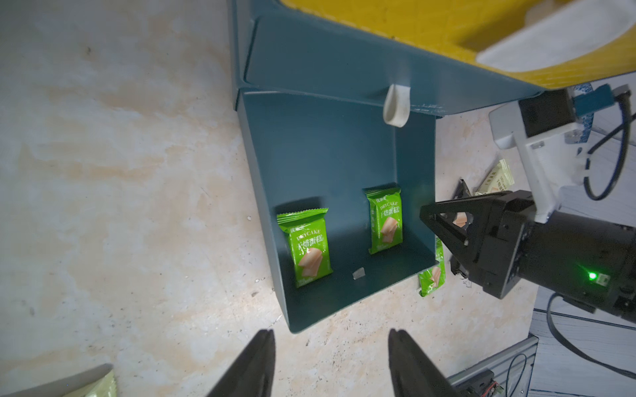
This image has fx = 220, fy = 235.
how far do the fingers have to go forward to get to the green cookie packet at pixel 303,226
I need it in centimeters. 12.2
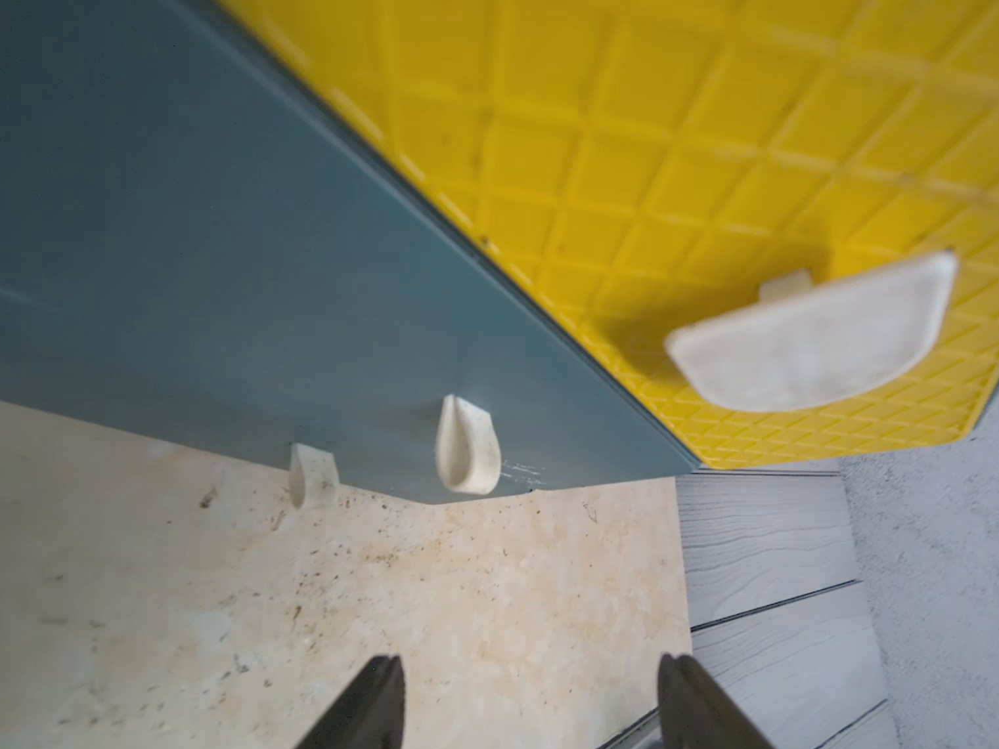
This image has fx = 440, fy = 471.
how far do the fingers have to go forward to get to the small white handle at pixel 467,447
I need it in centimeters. 3.2
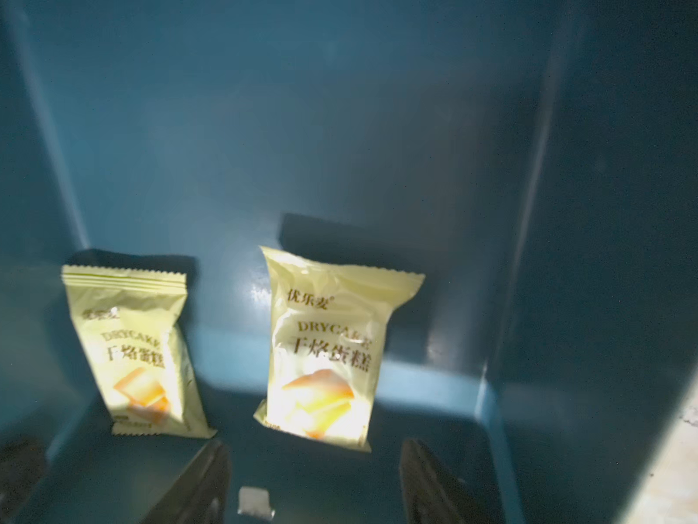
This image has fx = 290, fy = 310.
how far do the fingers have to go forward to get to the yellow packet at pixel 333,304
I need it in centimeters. 2.7
